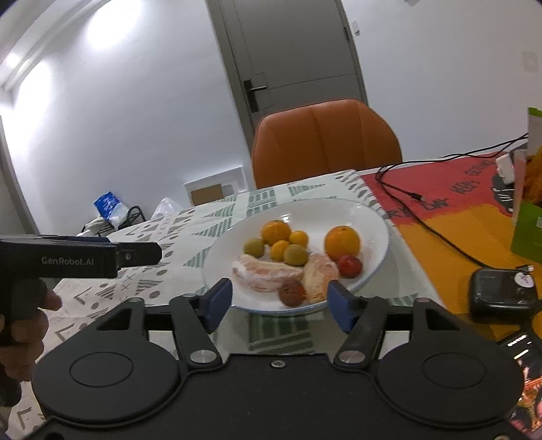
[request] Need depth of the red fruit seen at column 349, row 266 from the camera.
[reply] Its depth is about 23.0 cm.
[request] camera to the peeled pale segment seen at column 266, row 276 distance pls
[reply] Somewhere near 25.0 cm.
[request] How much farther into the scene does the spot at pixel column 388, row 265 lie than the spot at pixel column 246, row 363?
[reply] Depth difference is 18.5 cm.
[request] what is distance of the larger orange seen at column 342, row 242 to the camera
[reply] That's 25.2 cm.
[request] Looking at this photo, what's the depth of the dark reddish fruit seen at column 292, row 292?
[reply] Looks like 21.9 cm.
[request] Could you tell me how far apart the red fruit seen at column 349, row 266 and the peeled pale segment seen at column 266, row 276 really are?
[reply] Close to 8.3 cm.
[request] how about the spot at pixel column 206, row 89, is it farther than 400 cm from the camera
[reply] no
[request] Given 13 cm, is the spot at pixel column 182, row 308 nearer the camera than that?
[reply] yes
